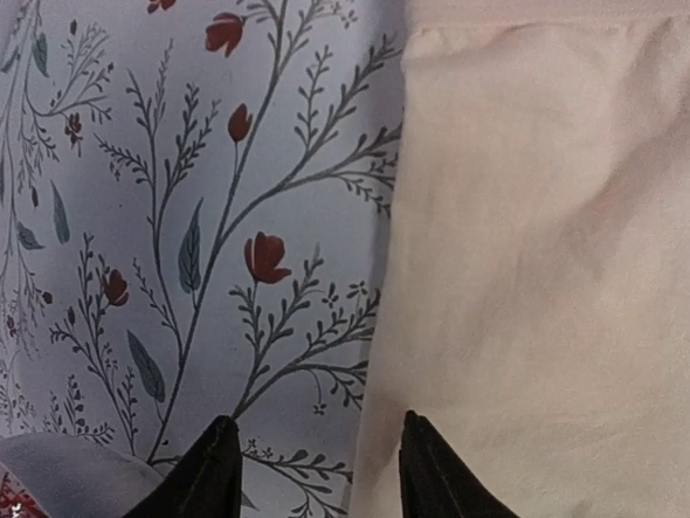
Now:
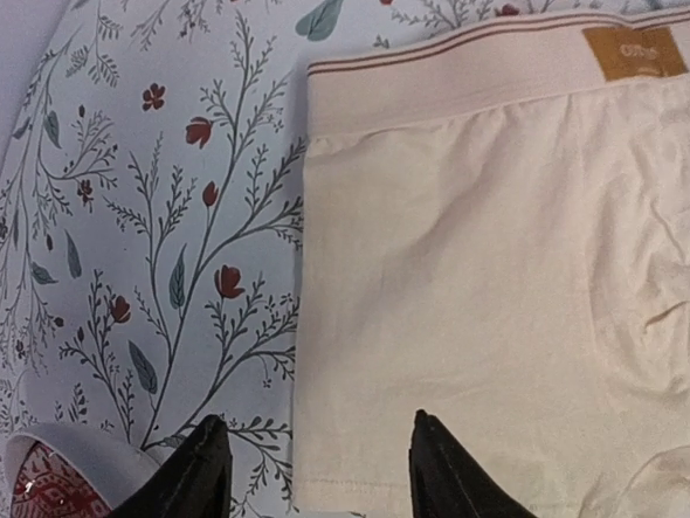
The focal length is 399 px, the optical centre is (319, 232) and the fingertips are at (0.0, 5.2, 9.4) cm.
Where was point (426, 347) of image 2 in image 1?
[571, 376]
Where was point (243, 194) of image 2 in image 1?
[292, 123]
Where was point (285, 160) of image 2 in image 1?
[361, 70]
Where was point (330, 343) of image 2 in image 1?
[424, 361]
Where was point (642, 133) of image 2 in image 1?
out of view
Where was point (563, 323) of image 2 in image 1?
out of view
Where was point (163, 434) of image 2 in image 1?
[174, 451]
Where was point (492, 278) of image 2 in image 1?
[683, 276]
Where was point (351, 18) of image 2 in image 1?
out of view
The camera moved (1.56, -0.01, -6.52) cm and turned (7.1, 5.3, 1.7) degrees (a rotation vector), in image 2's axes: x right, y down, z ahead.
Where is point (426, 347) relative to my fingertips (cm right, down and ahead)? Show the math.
In image 1: (571, 376)
Lens distortion: too large to triangulate
Depth by eye ≈ 15.2 cm
Right of the camera ≈ 4.3 cm
Down from the camera ≈ 4.6 cm
From the fingertips = (right, down, depth) − fingertips = (4.3, 4.6, 15.2) − (0.0, 5.2, 9.4) = (4.3, -0.6, 5.8) cm
Between the fingers? no
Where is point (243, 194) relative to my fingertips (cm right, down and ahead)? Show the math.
In image 1: (292, 123)
Lens distortion: too large to triangulate
Depth by eye ≈ 17.7 cm
Right of the camera = (x − centre x) × depth / focal length = (243 − 319) × 17.7 / 399 = -3.4 cm
Down from the camera = (y − centre y) × depth / focal length = (194 − 232) × 17.7 / 399 = -1.7 cm
From the fingertips = (right, down, depth) − fingertips = (-3.4, -1.7, 17.7) − (0.0, 5.2, 9.4) = (-3.4, -6.9, 8.3) cm
Between the fingers? no
